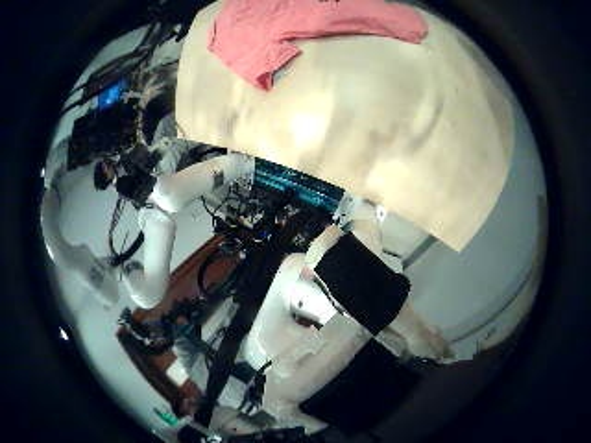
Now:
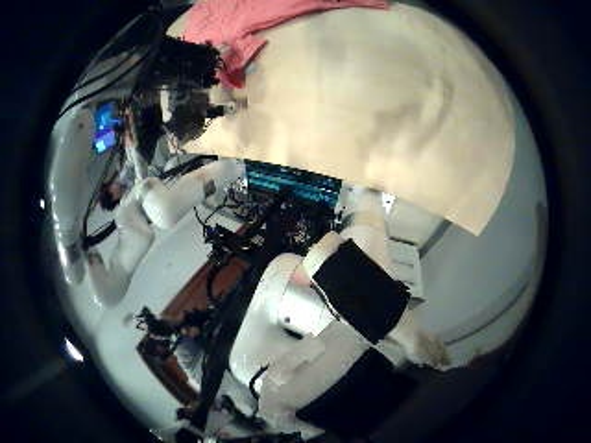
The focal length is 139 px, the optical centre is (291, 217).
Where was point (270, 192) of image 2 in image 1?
[274, 192]
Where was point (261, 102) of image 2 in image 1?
[284, 108]
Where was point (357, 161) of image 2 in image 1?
[359, 172]
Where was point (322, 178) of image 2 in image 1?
[322, 184]
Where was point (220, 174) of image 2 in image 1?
[230, 167]
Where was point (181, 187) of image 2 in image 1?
[193, 175]
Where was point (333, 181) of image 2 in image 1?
[332, 189]
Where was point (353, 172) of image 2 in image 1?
[355, 182]
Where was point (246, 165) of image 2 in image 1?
[256, 162]
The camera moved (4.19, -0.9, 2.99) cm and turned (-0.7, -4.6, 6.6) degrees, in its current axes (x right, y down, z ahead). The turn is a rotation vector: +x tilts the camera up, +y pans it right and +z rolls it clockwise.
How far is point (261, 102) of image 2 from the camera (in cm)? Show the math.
Same point in image 1: (284, 108)
Lens distortion: too large to triangulate
Depth ~ 25.5 cm
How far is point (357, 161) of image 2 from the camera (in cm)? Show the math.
Same point in image 1: (359, 172)
Lens distortion: too large to triangulate
Depth ~ 25.4 cm
